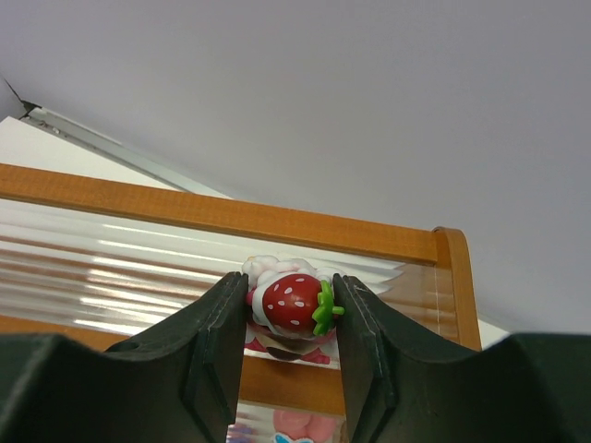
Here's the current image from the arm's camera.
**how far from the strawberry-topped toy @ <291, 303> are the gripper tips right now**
1.3 in away.

